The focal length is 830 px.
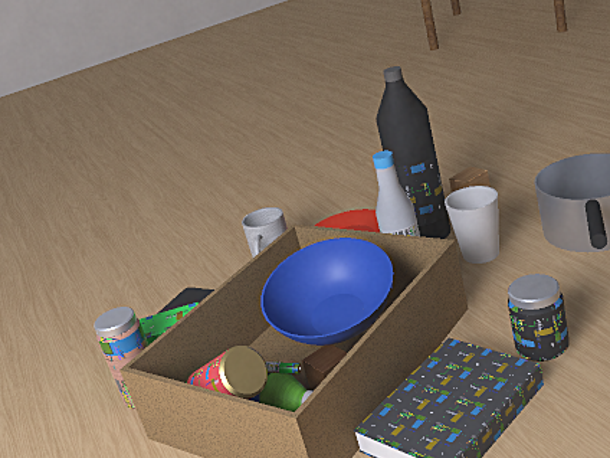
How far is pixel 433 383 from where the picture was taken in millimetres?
1066

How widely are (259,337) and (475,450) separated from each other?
0.457 metres

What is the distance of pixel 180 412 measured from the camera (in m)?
1.083

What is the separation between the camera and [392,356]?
1090 millimetres

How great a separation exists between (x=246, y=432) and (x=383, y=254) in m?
0.331

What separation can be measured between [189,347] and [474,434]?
440mm

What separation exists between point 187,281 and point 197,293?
0.075 m

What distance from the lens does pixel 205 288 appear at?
150.5 centimetres

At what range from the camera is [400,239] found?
1.253 m

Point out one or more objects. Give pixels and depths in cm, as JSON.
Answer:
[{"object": "can", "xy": [233, 373], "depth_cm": 102.7}, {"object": "cup", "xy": [475, 222], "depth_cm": 131.5}, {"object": "bottle", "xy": [413, 153], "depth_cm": 138.2}, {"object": "bowl", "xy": [328, 291], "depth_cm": 125.6}]

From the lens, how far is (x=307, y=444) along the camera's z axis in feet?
3.143

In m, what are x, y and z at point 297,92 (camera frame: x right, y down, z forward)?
(-0.023, -0.403, 2.467)

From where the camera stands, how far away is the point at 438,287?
117.4cm

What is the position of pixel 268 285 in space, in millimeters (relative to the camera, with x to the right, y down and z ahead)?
(-53, 83, 1223)

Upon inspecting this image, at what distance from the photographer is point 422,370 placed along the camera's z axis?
3.596 feet

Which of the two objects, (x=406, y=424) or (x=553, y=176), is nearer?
(x=406, y=424)
